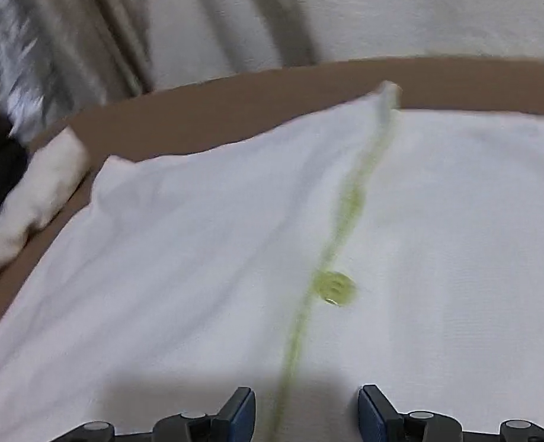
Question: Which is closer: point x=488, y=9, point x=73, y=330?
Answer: point x=73, y=330

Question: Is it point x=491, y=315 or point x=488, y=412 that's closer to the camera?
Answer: point x=488, y=412

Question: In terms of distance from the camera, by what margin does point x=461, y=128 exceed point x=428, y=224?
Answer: 1.9 inches

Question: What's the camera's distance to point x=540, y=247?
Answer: 7.2 inches

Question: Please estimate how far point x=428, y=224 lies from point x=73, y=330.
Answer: 8.4 inches

